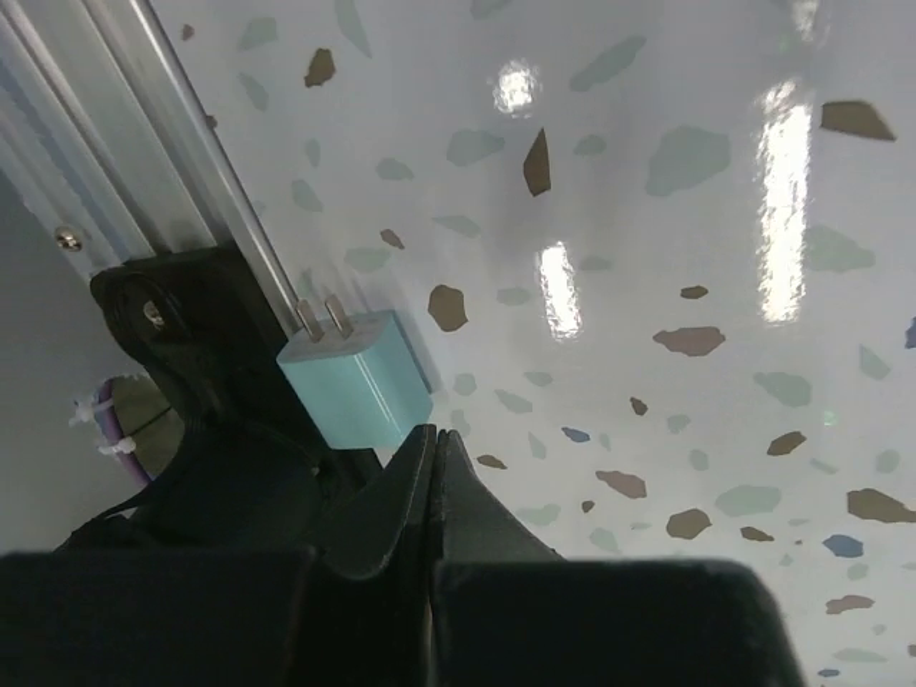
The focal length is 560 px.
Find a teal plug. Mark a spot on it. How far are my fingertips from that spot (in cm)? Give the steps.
Where the fingertips would meet: pixel (436, 440), depth ≈ 14.8 cm
Teal plug: pixel (354, 375), depth ≈ 18.7 cm
Ahead = object depth - fingertip depth = 18.7 - 14.8 = 3.9 cm
Right of the fingertips ≈ -3.0 cm
Down from the fingertips ≈ -1.5 cm
Distance = sqrt(ahead^2 + right^2 + down^2) = sqrt(3.9^2 + (-3.0)^2 + (-1.5)^2) = 5.1 cm
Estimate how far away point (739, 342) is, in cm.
17.3
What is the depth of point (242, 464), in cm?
21.2
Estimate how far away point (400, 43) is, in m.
0.146
